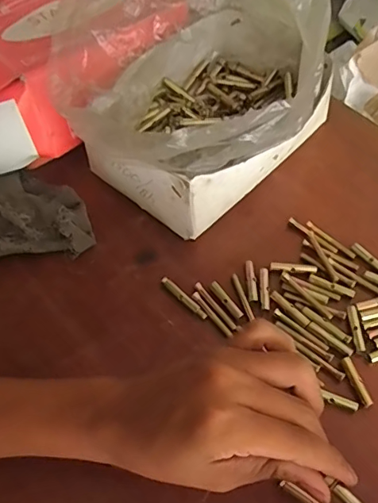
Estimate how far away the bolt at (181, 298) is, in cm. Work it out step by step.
Edge pixels: (161, 278), (206, 318)
Actual size ≈ 4.7 cm
Size in pixels = √((206 − 161)² + (318 − 278)²) = 60 px
Focal length ≈ 480 px
Depth = focal length × actual size / size in pixels = 480 × 4.7 / 60 = 37.6 cm
